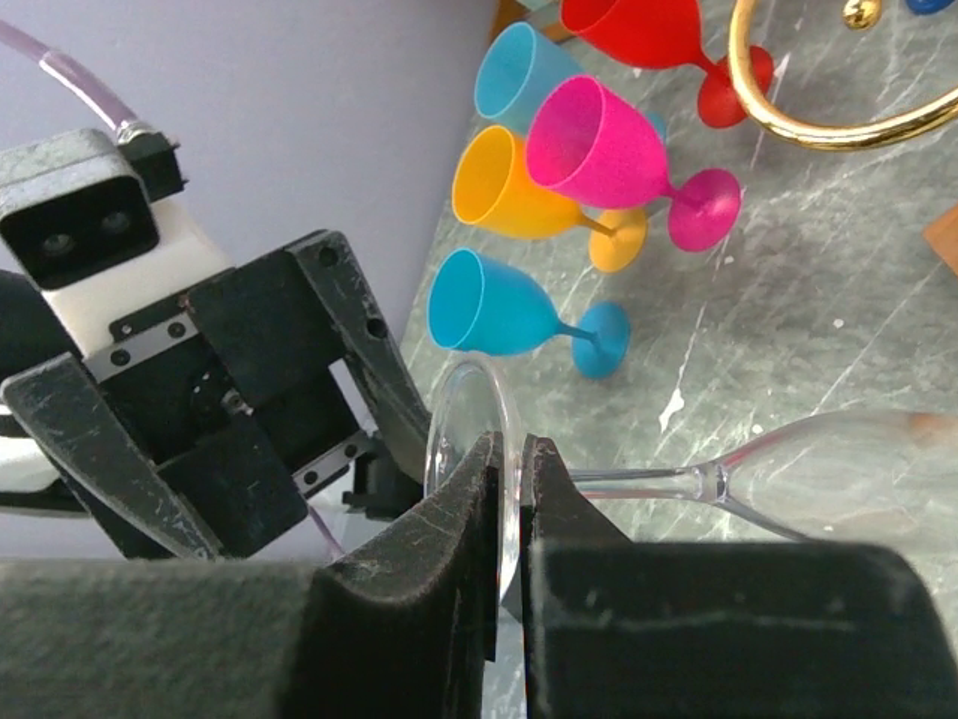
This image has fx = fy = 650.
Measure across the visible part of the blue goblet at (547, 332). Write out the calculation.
Real size ≈ 18.7 cm
Edge pixels: (430, 288), (620, 360)
Size in the image = √((620 - 430)² + (360 - 288)²) = 203 px
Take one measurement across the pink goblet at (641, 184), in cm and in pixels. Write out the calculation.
Real size ≈ 18.5 cm
Edge pixels: (537, 111), (720, 239)
Size in the image = √((720 - 537)² + (239 - 111)²) = 223 px
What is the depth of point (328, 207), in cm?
85.4
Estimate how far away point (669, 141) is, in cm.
61.1
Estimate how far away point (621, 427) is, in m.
0.584
